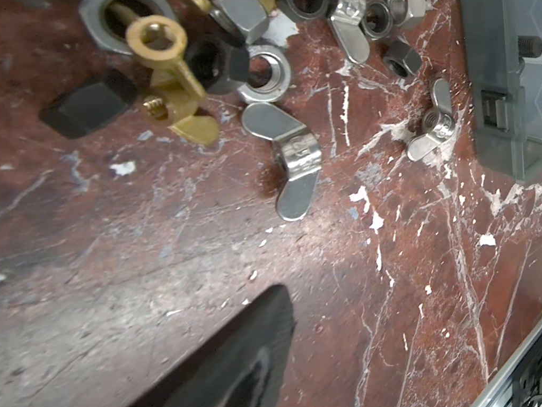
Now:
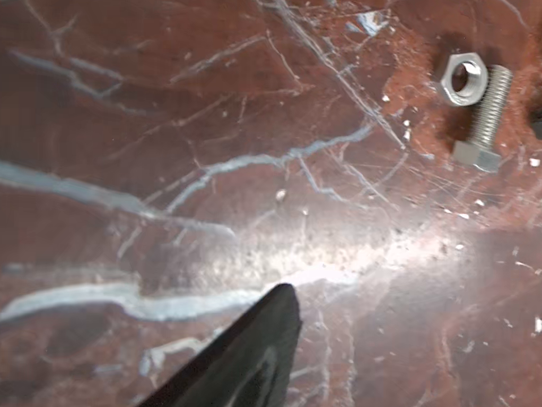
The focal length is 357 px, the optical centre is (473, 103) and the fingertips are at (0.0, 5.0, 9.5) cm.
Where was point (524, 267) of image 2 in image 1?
[184, 314]
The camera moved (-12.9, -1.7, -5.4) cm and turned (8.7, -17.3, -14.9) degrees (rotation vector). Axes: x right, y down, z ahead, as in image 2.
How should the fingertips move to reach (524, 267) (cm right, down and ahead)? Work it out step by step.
In image 1: (184, 314)
Lens distortion: small
Without the rotation = (184, 314) rotated by (-8.7, 17.3, 14.9) degrees = (273, 281)
Parallax in x = 273 − 524 = -251 px
Pixels from centre = 273 − 473 = -200 px
Depth = (focal length × move right − pixels from centre × move ahead) ÷ parallax = (357 × (-12.9) − (-200) × (-5.4)) ÷ (-251) = (-4605.3 − 1080) ÷ (-251) = -5685.3 ÷ (-251) = 22.7 cm
Right of the camera ≈ 3.2 cm
Down from the camera ≈ 9.8 cm
Offset = (right, down, depth) − fingertips = (3.2, 9.8, 22.7) − (0.0, 5.0, 9.5) = (3.2, 4.8, 13.2) cm
Between the fingers? no
